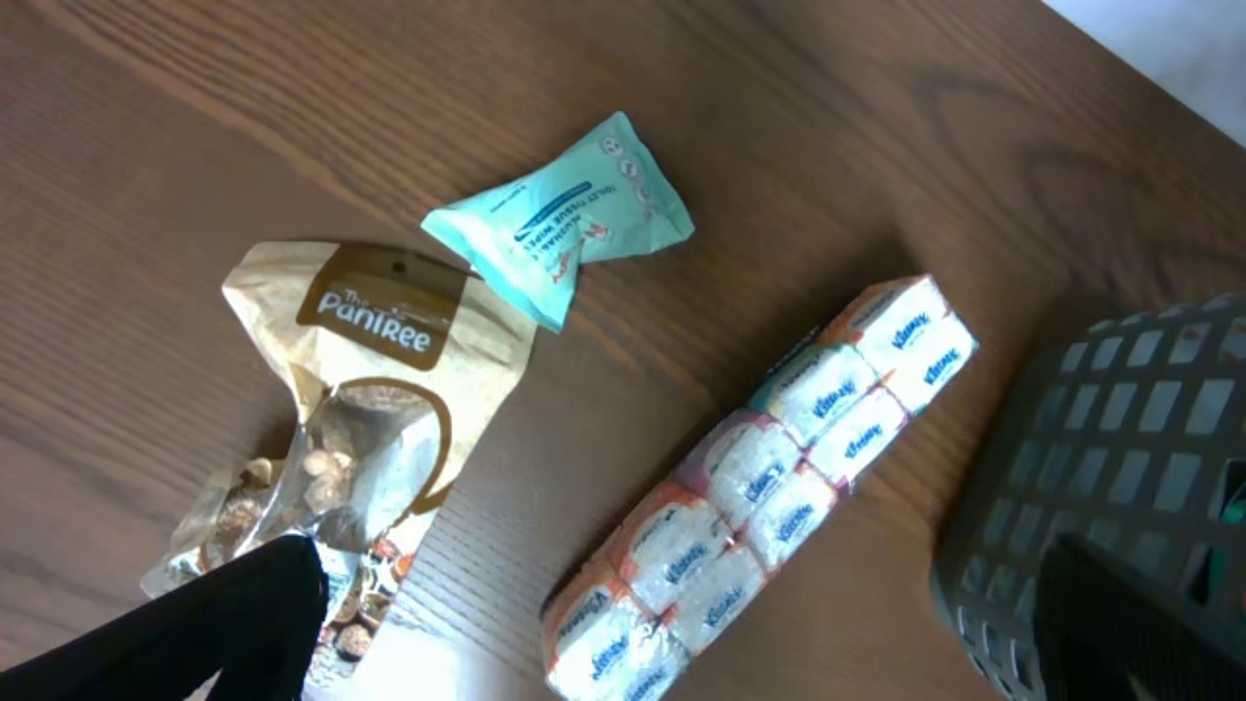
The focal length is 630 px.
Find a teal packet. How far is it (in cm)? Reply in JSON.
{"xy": [594, 211], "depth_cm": 32.6}
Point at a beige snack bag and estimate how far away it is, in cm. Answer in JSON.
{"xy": [392, 339], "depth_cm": 31.1}
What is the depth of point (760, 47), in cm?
39.1
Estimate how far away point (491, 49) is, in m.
0.36
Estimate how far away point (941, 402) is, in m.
0.40
